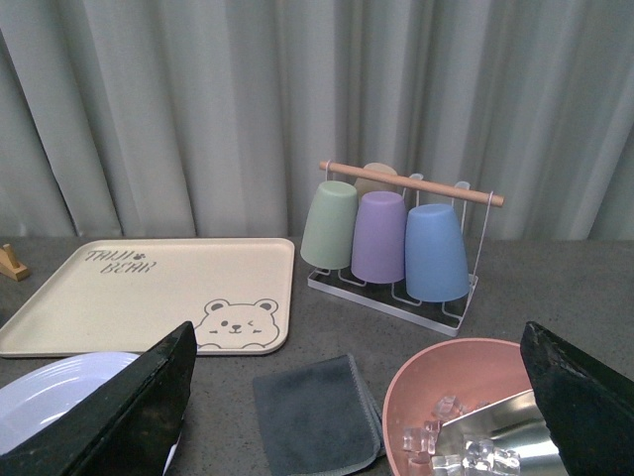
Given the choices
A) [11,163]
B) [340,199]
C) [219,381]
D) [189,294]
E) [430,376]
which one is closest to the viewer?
[430,376]

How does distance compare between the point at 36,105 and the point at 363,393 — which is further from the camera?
the point at 36,105

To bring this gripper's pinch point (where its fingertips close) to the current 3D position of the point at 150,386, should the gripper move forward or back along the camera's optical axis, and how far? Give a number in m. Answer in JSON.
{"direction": "back", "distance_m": 0.024}

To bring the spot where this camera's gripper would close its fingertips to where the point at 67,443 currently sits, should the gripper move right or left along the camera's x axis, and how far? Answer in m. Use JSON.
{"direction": "left", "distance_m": 0.047}

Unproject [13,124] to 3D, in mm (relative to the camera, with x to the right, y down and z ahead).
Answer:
(-499, -194, 641)

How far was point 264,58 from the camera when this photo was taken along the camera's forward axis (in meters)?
0.60

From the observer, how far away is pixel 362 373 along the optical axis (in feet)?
1.55

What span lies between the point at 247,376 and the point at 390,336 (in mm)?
193

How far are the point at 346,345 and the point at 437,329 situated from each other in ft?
0.42

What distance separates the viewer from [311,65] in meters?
0.62

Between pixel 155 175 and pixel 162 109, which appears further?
pixel 155 175

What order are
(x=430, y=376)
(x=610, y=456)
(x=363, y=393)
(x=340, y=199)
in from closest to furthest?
(x=610, y=456) < (x=430, y=376) < (x=363, y=393) < (x=340, y=199)

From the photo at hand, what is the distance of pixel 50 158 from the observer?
0.67m

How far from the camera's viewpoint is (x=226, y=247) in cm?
72.1

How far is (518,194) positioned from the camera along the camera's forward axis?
0.71 m

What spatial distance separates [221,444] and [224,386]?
7.4cm

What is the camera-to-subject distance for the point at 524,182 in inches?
27.56

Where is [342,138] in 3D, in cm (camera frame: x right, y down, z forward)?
(4.3, -17.9, 67.8)

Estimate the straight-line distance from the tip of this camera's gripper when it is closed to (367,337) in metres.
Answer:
0.44

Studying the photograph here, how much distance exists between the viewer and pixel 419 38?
24.00 inches

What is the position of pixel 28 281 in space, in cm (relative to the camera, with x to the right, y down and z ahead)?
(-47.4, 6.3, 64.0)

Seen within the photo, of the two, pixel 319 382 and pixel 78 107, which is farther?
pixel 78 107

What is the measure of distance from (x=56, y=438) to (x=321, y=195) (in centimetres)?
48.8

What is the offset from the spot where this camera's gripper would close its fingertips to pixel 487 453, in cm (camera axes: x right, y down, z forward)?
(13.5, 15.4, 22.7)

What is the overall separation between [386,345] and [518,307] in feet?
0.71

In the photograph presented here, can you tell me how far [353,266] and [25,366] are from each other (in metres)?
0.44

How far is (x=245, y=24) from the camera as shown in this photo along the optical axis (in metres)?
0.57
